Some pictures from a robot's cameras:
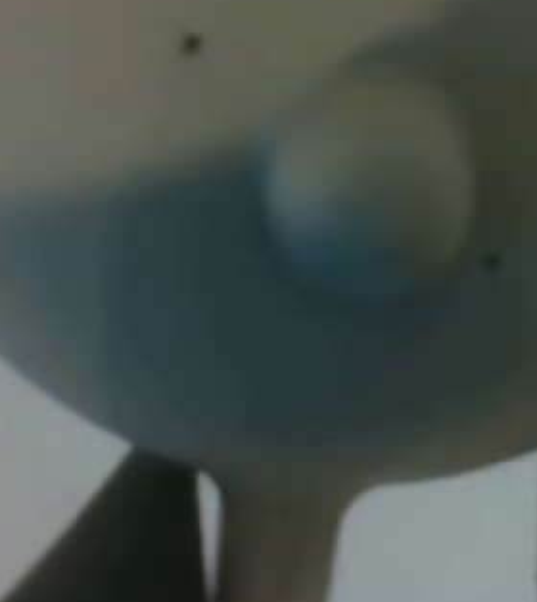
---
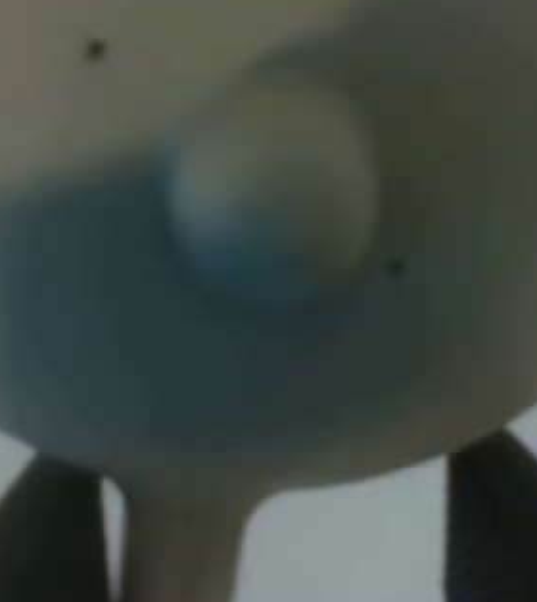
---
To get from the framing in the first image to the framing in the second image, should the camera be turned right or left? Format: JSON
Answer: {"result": "right"}
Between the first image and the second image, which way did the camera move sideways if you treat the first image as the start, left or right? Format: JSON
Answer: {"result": "right"}
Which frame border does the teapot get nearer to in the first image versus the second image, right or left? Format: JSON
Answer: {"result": "right"}
